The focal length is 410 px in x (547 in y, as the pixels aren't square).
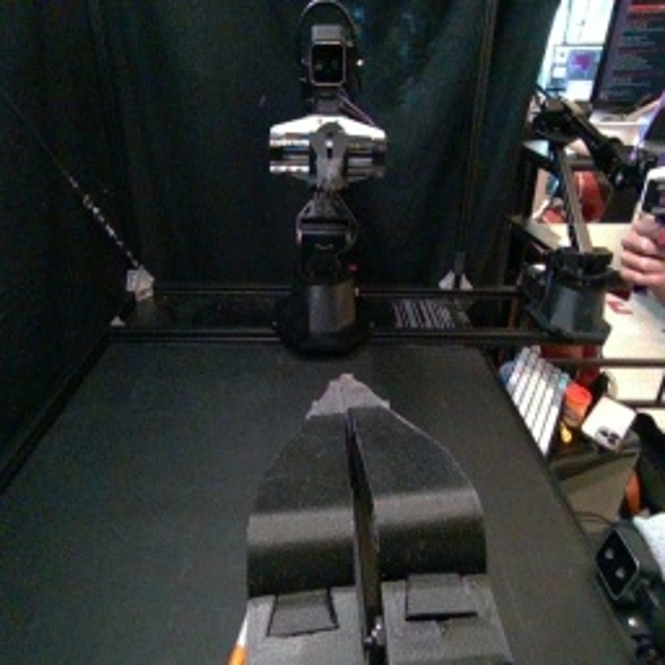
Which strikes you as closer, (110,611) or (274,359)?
(110,611)

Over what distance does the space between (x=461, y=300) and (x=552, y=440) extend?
0.295 metres

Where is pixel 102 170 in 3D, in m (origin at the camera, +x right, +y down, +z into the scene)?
(-0.460, -0.251, 0.808)

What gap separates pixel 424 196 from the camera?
90.8 centimetres

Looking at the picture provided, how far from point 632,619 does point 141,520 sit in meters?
0.552

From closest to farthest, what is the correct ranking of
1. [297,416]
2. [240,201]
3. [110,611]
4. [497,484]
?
1. [110,611]
2. [497,484]
3. [297,416]
4. [240,201]

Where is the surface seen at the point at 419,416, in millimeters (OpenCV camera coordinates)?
(139, 95, 647)

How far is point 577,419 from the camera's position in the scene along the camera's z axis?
34.69 inches

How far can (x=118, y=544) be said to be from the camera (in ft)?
1.542

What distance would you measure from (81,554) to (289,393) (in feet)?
1.083

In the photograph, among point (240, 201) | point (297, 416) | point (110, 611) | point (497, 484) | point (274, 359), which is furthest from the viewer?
point (240, 201)

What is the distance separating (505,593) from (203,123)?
0.839m

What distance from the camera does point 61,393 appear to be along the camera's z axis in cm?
64.5

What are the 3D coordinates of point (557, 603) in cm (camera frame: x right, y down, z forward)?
(24.1, 21.4, 43.1)

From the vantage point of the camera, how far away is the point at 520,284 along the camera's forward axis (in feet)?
3.136

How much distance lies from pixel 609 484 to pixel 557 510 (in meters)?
0.451

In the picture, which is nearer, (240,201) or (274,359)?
(274,359)

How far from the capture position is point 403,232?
936mm

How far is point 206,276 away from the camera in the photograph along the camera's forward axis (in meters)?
0.985

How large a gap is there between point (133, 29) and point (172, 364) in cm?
51.0

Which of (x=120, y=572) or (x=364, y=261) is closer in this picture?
(x=120, y=572)

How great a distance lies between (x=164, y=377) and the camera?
2.316 feet

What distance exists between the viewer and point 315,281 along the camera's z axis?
0.748 meters
